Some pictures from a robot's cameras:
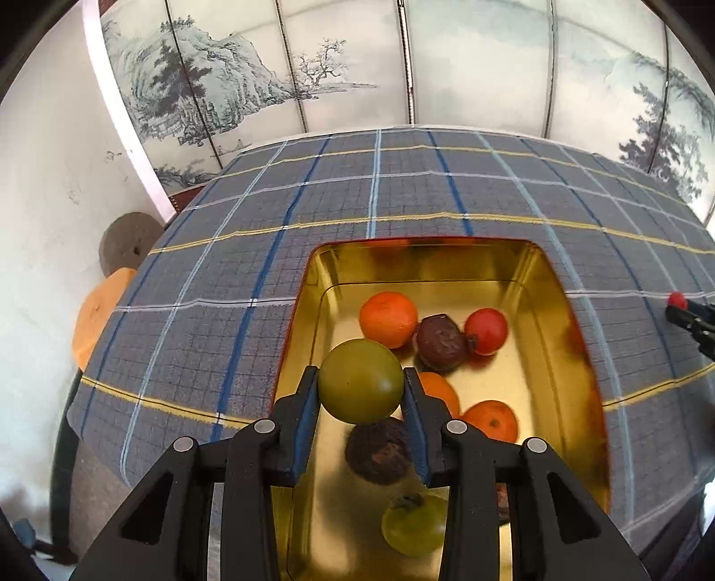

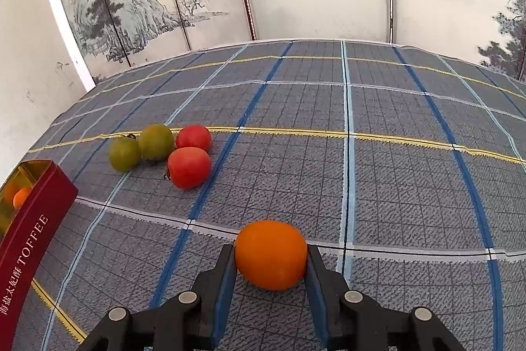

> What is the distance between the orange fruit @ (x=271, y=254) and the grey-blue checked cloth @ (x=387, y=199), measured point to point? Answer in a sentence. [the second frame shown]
It's about 9.3 centimetres.
